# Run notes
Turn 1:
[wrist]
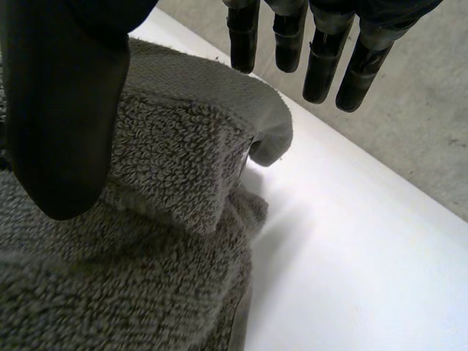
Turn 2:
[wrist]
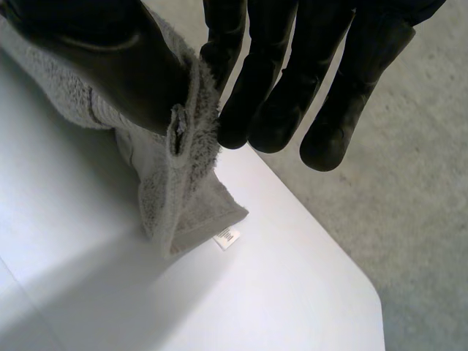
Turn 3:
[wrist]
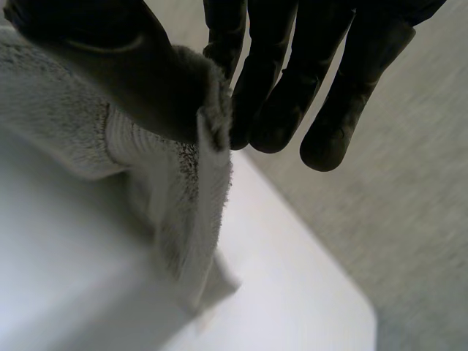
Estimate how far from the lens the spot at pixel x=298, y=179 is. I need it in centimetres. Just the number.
71.6
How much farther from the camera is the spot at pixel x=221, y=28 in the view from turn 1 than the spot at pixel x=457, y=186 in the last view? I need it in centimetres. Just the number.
16.6
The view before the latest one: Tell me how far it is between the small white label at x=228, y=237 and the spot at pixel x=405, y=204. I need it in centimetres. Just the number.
38.3
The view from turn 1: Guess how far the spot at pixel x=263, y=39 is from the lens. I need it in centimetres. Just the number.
67.9
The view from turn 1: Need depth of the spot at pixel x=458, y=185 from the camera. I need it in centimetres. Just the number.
54.3
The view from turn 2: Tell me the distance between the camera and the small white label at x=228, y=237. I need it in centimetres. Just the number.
42.7
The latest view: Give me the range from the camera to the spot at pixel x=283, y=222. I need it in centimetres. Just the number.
67.5
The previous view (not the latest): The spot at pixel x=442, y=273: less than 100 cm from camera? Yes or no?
yes
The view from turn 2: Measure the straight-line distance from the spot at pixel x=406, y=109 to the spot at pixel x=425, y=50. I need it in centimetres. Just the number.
10.4
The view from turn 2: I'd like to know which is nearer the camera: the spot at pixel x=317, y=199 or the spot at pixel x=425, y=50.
spot at pixel x=425, y=50
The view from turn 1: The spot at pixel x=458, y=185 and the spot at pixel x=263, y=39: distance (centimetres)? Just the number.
51.2
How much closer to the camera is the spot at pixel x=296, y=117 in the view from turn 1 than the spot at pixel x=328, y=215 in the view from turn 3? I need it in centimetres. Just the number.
9.9
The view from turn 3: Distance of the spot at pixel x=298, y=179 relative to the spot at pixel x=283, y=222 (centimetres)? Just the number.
11.9
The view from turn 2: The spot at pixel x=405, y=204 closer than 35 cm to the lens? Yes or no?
no
